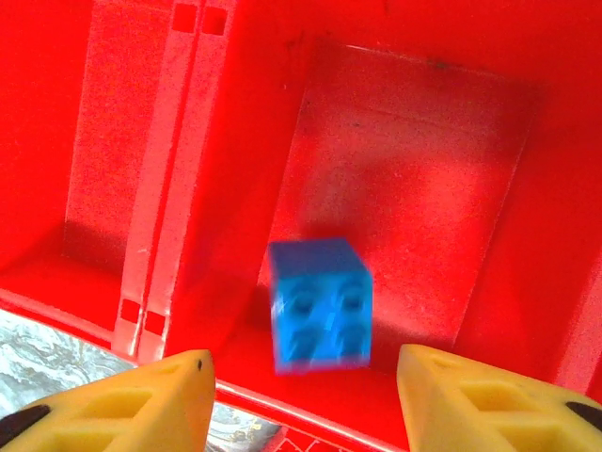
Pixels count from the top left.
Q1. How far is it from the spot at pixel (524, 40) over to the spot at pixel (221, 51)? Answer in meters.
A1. Best guess: 0.095 m.

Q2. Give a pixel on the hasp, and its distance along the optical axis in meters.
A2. I'd need a view that shows the hasp, and this one doesn't.

